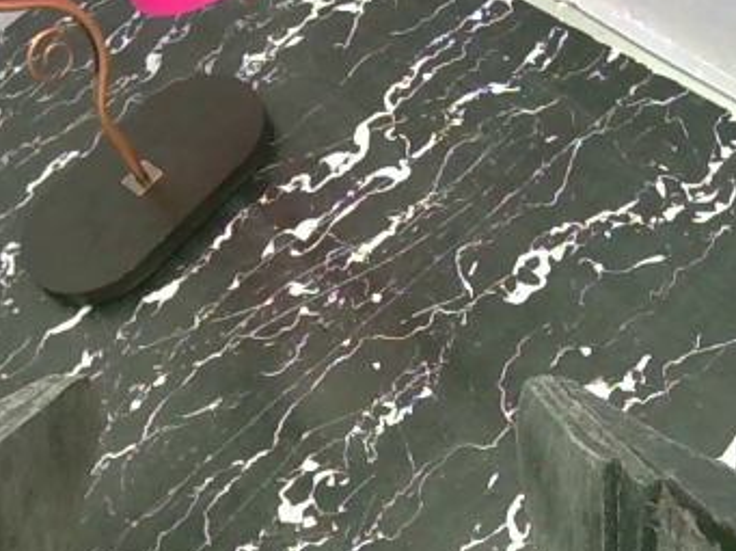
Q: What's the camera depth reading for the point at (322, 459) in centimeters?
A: 50.4 centimeters.
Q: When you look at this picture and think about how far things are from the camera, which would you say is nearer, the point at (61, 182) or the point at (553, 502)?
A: The point at (553, 502).
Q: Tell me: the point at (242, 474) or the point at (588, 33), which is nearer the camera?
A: The point at (242, 474).
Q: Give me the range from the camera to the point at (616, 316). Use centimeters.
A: 51.1 centimeters.
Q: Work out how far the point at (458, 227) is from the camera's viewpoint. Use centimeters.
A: 56.9 centimeters.
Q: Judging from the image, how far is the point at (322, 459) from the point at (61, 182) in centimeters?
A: 31.6 centimeters.
